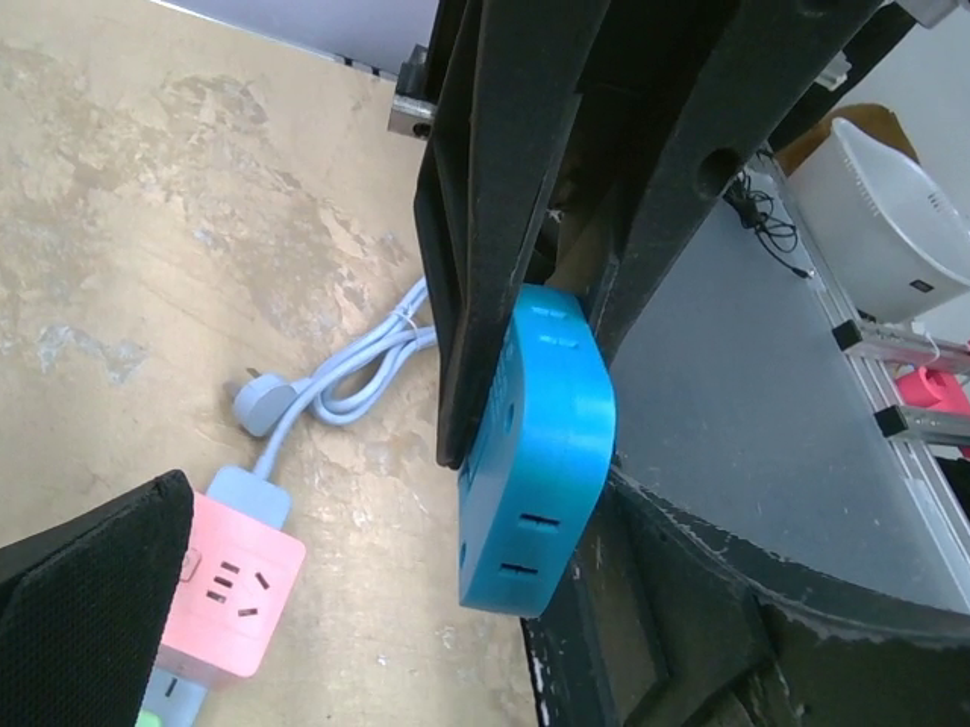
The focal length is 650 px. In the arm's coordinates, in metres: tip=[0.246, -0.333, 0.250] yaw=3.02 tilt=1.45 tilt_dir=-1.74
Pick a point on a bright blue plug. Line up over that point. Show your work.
Bright blue plug: at (535, 470)
Spot straight below the gripper: (259, 621)
Error right in the picture ≈ 0.009 m
Error up in the picture ≈ -0.016 m, after correcting for the viewing angle (in raw pixels, the point is above the landing spot)
Picture right, in the arm's axes = (cos(yaw), sin(yaw)) = (cos(3.02), sin(3.02)) = (-0.993, 0.121)
Picture up, in the arm's axes = (-sin(yaw), cos(yaw)) = (-0.121, -0.993)
Move = error right × picture right + error up × picture up = 0.009 × (-0.993, 0.121) + (-0.016) × (-0.121, -0.993) = (-0.007, 0.017) m
Target = tip + move = (0.246, -0.333) + (-0.007, 0.017) = (0.239, -0.316) m
Distance to move = √((-0.007)² + 0.017²) = 0.018 m
Lined up already (within 0.02 m)? 0.018 < 0.02, so yes
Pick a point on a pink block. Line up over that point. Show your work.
Pink block: at (244, 559)
Spot straight below the gripper: (259, 621)
Error right in the picture ≈ -0.010 m
Error up in the picture ≈ 0.024 m
Picture right, in the arm's axes = (cos(yaw), sin(yaw)) = (cos(3.02), sin(3.02)) = (-0.993, 0.121)
Picture up, in the arm's axes = (-sin(yaw), cos(yaw)) = (-0.121, -0.993)
Move = error right × picture right + error up × picture up = -0.010 × (-0.993, 0.121) + 0.024 × (-0.121, -0.993) = (0.007, -0.025) m
Target = tip + move = (0.246, -0.333) + (0.007, -0.025) = (0.253, -0.358) m
Distance to move = √(0.007² + (-0.025)²) = 0.026 m
Lined up already (within 0.02 m)? 0.026 ≥ 0.02, so no
